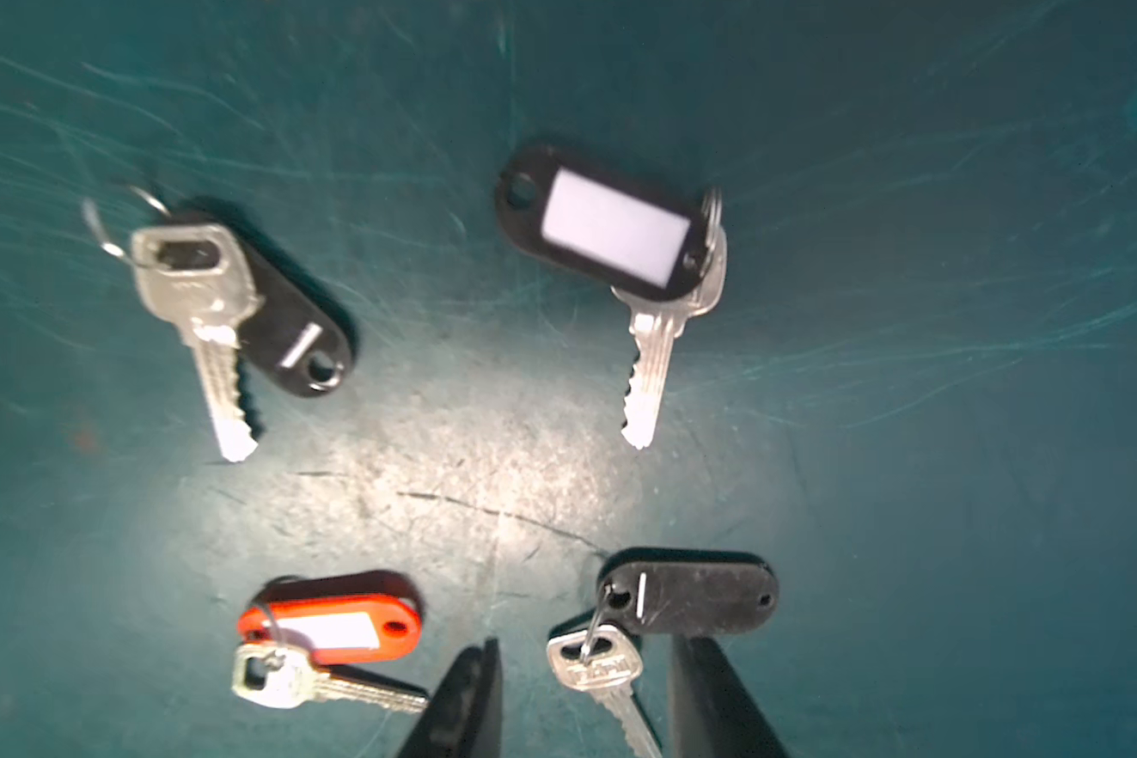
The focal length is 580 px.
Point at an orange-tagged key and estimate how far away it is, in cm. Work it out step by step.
Location: (367, 626)
Edges: (238, 630), (420, 628)
Apparent size = √((420 - 238)² + (630 - 628)²) = 182 px
True size ≈ 5.0 cm
Distance from the camera = focal length × true size / apparent size = 580 × 5.0 / 182 = 15.9 cm
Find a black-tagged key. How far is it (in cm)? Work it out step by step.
Location: (585, 218)
Edges: (498, 182), (707, 266)
Apparent size = √((707 - 498)² + (266 - 182)²) = 225 px
True size ≈ 4.9 cm
Distance from the camera = focal length × true size / apparent size = 580 × 4.9 / 225 = 12.6 cm
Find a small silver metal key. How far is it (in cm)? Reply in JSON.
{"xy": [614, 666], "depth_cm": 16.2}
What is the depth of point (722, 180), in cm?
12.7
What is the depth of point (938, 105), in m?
0.123
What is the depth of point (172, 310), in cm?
12.8
